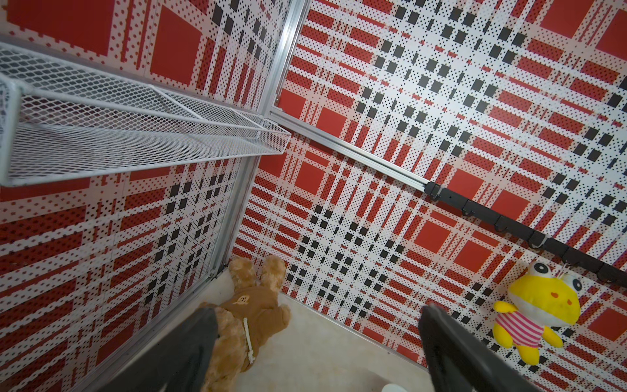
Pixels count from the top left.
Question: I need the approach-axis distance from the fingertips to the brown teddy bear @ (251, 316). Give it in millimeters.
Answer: 229 mm

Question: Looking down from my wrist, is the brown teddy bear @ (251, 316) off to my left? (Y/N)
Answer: Y

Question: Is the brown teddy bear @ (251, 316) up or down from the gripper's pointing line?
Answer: down

